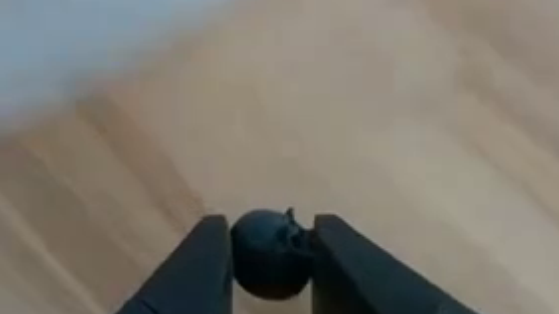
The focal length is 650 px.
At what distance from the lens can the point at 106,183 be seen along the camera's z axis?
0.149m

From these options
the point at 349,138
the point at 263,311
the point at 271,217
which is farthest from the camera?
the point at 349,138

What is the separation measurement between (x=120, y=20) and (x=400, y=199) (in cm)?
8.7

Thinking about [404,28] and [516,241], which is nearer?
[516,241]

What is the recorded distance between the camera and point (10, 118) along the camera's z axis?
6.10 inches

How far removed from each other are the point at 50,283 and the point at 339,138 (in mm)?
75

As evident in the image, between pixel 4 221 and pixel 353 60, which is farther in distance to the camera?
pixel 353 60

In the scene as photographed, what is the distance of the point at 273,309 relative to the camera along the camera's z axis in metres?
0.134

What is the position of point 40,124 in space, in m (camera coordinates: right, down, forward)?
(-0.060, -0.008, 0.155)

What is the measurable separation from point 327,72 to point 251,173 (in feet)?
0.121

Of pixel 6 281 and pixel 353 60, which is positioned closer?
pixel 6 281

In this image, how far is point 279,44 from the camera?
17.4 centimetres

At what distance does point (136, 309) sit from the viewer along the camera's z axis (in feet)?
0.233

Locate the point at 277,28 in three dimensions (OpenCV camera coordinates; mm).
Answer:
(-1, -35, 177)

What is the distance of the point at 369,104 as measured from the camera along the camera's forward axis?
0.541 feet

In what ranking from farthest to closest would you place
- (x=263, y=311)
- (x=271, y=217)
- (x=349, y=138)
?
(x=349, y=138) → (x=263, y=311) → (x=271, y=217)

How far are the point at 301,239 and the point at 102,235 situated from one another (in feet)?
0.188

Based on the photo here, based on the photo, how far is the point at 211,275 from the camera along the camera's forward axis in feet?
0.266

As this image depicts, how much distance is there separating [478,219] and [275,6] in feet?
0.257

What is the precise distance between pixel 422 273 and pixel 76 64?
3.89 inches

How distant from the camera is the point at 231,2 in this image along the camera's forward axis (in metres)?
0.178

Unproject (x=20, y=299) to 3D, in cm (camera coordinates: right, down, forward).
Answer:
(-5.6, 3.1, 13.4)

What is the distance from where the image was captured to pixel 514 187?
0.515 ft
